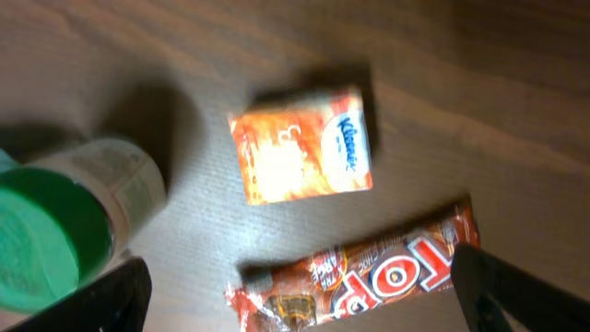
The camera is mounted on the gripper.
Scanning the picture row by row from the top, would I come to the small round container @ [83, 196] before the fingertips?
yes
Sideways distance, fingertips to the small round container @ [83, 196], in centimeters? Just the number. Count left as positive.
+9.7
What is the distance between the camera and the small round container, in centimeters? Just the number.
13.8
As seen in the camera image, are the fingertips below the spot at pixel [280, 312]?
no
